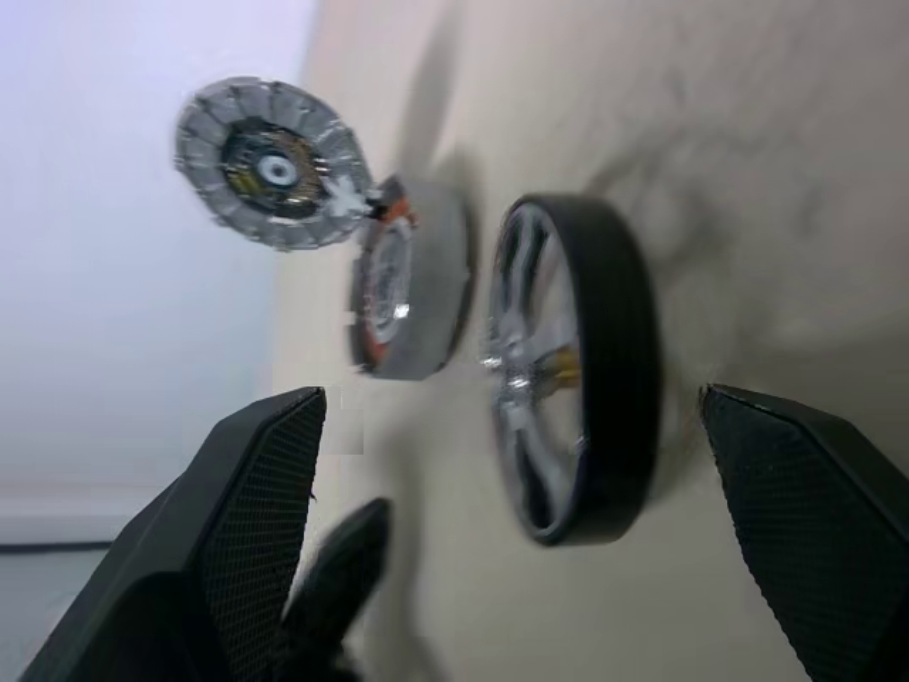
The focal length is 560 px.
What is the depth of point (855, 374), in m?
0.098
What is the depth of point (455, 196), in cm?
24.5
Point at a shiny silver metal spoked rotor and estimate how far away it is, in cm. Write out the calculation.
Position in the image: (531, 358)
Edge pixels: (521, 205), (543, 534)
Apparent size = √((543 − 521)² + (534 − 205)²) = 330 px
Real size ≈ 7.7 cm
Depth = focal length × real size / apparent size = 560 × 7.7 / 330 = 13.1 cm
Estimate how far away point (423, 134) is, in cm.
30.5
